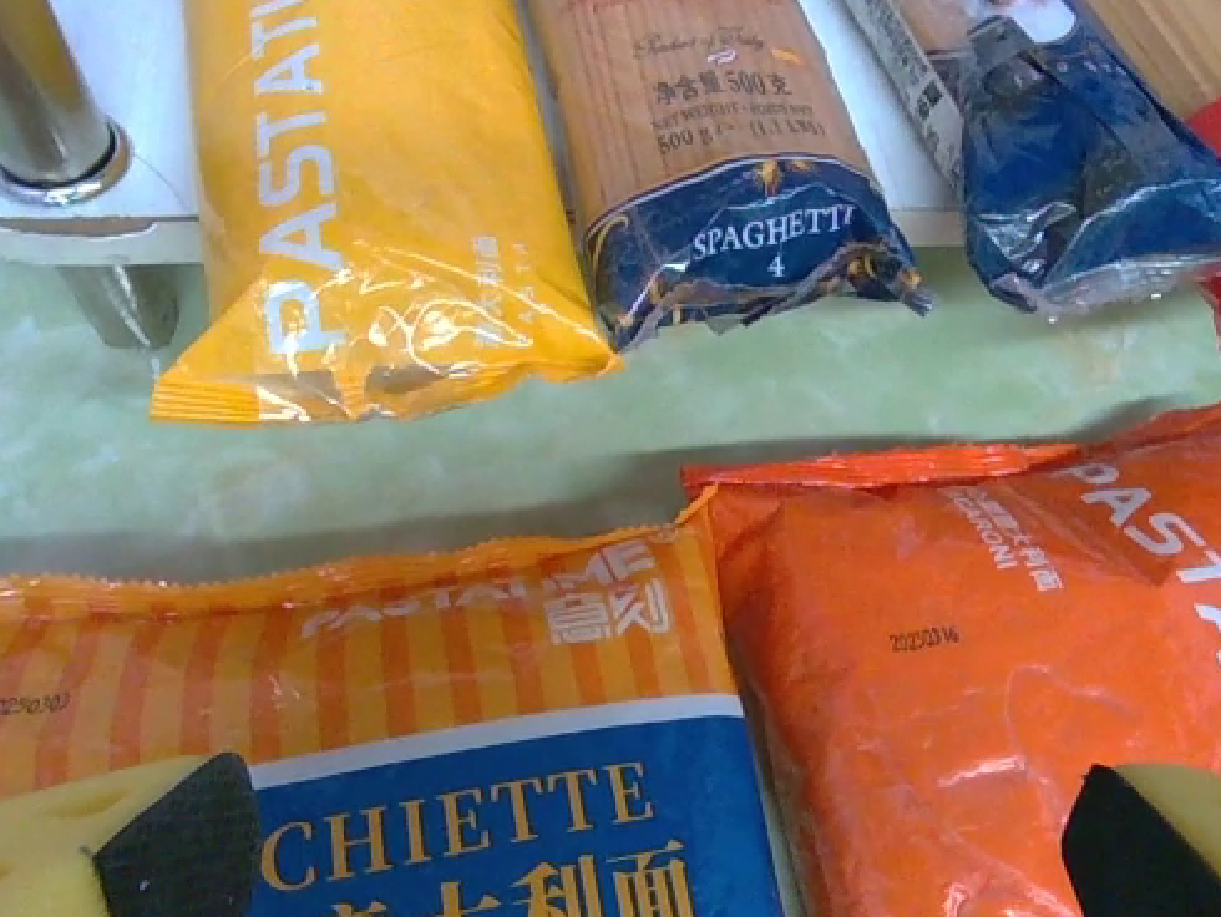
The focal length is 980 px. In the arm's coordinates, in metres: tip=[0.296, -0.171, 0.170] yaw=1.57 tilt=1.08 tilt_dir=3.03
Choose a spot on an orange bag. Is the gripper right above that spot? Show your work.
Orange bag: pixel (1032, 669)
Where the gripper would land: (565, 889)
Offset right in the picture: about 0.104 m
Offset up in the picture: about 0.050 m
Picture right, in the arm's axes = (cos(yaw), sin(yaw)) = (cos(1.57), sin(1.57)) = (0.001, 1.000)
Picture up, in the arm's axes = (-sin(yaw), cos(yaw)) = (-1.000, 0.001)
Move = offset right * picture right + offset up * picture up = 0.104 * (0.001, 1.000) + 0.050 * (-1.000, 0.001) = (-0.050, 0.104) m
Goal = tip + move = (0.296, -0.171) + (-0.050, 0.104) = (0.246, -0.067) m
Length of the move = sqrt((-0.050)^2 + 0.104^2) = 0.115 m
Lined up (within 0.02 m)? 0.115 >= 0.02, so no
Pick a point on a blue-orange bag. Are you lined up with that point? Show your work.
Blue-orange bag: pixel (459, 840)
Where the gripper would land: (565, 889)
Offset right in the picture: about -0.020 m
Offset up in the picture: about 0.007 m
Picture right, in the arm's axes = (cos(yaw), sin(yaw)) = (cos(1.57), sin(1.57)) = (0.001, 1.000)
Picture up, in the arm's axes = (-sin(yaw), cos(yaw)) = (-1.000, 0.001)
Move = offset right * picture right + offset up * picture up = -0.020 * (0.001, 1.000) + 0.007 * (-1.000, 0.001) = (-0.007, -0.020) m
Goal = tip + move = (0.296, -0.171) + (-0.007, -0.020) = (0.289, -0.191) m
Length of the move = sqrt((-0.007)^2 + (-0.020)^2) = 0.021 m
Lined up (within 0.02 m)? 0.021 >= 0.02, so no
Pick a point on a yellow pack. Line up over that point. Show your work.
Yellow pack: pixel (360, 120)
Where the gripper would land: (565, 889)
Offset right in the picture: about -0.056 m
Offset up in the picture: about 0.138 m
Picture right, in the arm's axes = (cos(yaw), sin(yaw)) = (cos(1.57), sin(1.57)) = (0.001, 1.000)
Picture up, in the arm's axes = (-sin(yaw), cos(yaw)) = (-1.000, 0.001)
Move = offset right * picture right + offset up * picture up = -0.056 * (0.001, 1.000) + 0.138 * (-1.000, 0.001) = (-0.138, -0.056) m
Goal = tip + move = (0.296, -0.171) + (-0.138, -0.056) = (0.158, -0.227) m
Length of the move = sqrt((-0.138)^2 + (-0.056)^2) = 0.149 m
Lined up before moving (within 0.02 m)? 0.149 >= 0.02, so no
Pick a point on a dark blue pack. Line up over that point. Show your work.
Dark blue pack: pixel (686, 68)
Where the gripper would land: (565, 889)
Offset right in the picture: about 0.013 m
Offset up in the picture: about 0.171 m
Picture right, in the arm's axes = (cos(yaw), sin(yaw)) = (cos(1.57), sin(1.57)) = (0.001, 1.000)
Picture up, in the arm's axes = (-sin(yaw), cos(yaw)) = (-1.000, 0.001)
Move = offset right * picture right + offset up * picture up = 0.013 * (0.001, 1.000) + 0.171 * (-1.000, 0.001) = (-0.171, 0.013) m
Goal = tip + move = (0.296, -0.171) + (-0.171, 0.013) = (0.125, -0.158) m
Length of the move = sqrt((-0.171)^2 + 0.013^2) = 0.171 m
Lined up before moving (within 0.02 m)? 0.171 >= 0.02, so no
